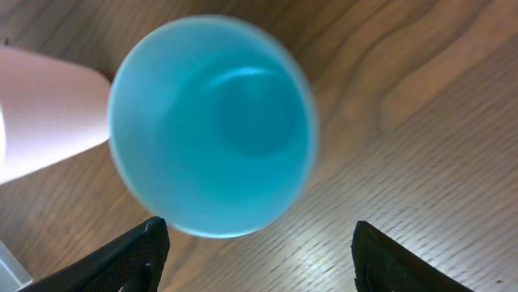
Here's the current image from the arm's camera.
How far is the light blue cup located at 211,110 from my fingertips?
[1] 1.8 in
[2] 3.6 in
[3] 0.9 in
[2]
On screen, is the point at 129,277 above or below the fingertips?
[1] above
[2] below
[2]
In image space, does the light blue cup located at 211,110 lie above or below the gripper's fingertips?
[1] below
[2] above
[2]
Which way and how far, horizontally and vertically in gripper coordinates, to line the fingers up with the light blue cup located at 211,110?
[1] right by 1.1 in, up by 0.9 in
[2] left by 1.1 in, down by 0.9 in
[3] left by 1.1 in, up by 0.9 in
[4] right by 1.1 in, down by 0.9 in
[3]
